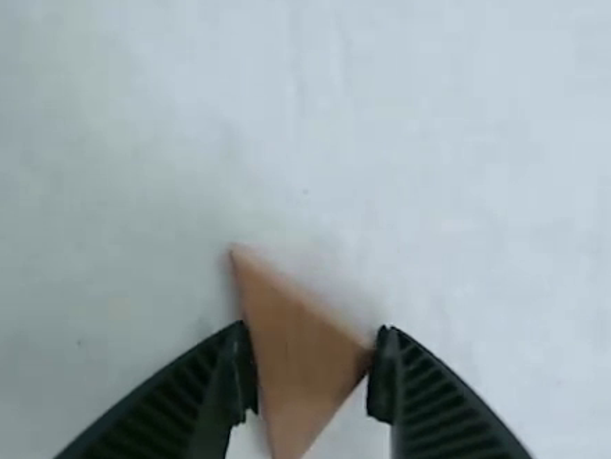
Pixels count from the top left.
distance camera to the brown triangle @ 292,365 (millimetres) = 123
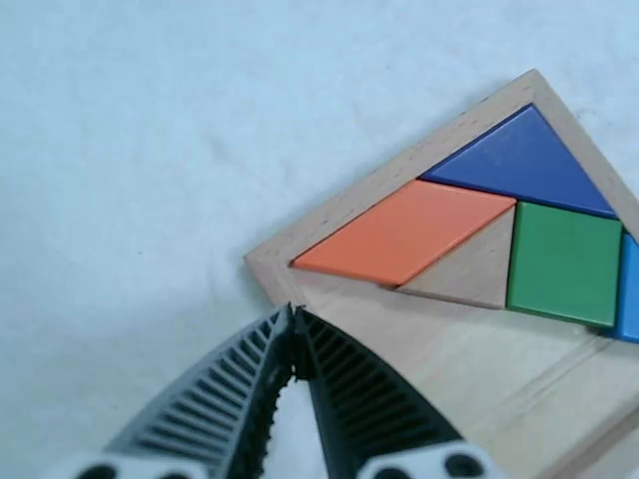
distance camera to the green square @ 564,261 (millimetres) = 143
